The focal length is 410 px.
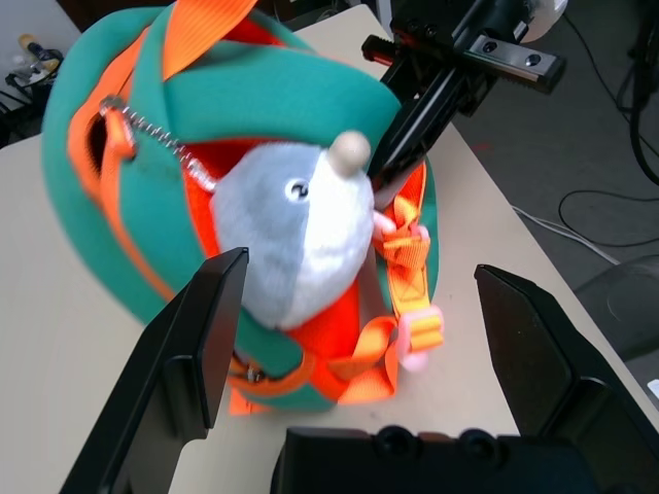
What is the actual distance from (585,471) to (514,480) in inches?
0.44

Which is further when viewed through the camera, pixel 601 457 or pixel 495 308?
pixel 495 308

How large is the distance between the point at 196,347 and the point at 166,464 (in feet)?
0.074

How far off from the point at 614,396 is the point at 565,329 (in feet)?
0.058

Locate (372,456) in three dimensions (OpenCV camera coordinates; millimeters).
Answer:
(6, 31, 60)

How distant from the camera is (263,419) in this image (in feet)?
1.085

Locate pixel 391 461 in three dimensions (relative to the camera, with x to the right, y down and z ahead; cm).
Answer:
(0.9, 3.1, 5.9)

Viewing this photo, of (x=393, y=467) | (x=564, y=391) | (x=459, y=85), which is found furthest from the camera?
(x=459, y=85)

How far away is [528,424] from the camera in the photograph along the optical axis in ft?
0.304

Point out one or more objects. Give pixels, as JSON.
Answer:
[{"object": "silver ball chain", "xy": [161, 134]}]

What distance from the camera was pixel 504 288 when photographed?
0.359 feet

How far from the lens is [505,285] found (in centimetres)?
10.9

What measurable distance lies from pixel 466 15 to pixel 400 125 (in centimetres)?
6.8

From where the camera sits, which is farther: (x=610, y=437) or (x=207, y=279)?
(x=207, y=279)

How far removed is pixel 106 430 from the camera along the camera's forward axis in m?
0.064

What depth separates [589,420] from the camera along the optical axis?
79 millimetres

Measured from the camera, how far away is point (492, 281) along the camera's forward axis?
0.115 meters

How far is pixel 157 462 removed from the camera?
0.073 meters
